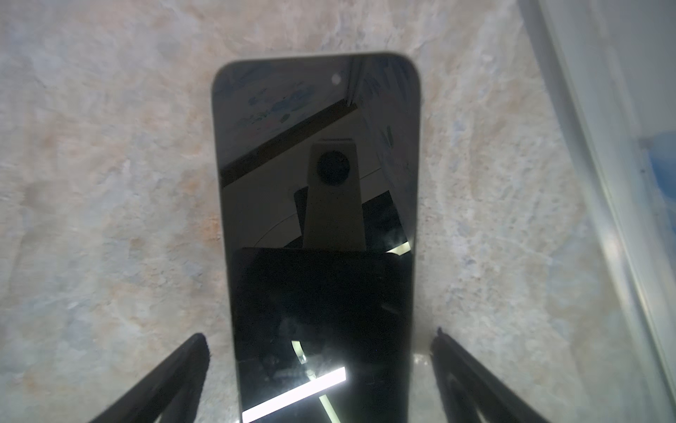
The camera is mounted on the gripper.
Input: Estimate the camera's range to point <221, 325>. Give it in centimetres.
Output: 10.3cm.
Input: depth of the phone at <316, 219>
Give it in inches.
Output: 3.7in.
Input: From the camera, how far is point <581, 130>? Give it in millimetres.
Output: 88mm.
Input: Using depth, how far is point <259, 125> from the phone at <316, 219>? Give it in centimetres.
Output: 4.0cm.
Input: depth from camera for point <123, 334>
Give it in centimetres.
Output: 10.5cm.
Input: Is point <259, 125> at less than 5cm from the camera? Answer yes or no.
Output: No.
